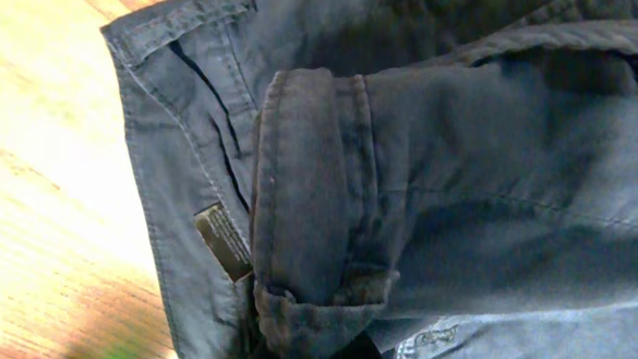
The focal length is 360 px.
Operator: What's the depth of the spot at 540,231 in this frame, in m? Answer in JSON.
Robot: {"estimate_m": 0.137}
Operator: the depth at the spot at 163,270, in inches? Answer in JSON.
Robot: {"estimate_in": 6.5}
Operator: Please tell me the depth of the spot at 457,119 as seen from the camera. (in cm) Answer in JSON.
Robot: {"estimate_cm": 12.5}
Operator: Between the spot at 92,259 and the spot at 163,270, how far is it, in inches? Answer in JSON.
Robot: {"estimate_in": 1.3}
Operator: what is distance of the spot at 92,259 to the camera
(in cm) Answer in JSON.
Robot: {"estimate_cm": 16.2}
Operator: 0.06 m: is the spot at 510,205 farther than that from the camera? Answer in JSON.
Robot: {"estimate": true}
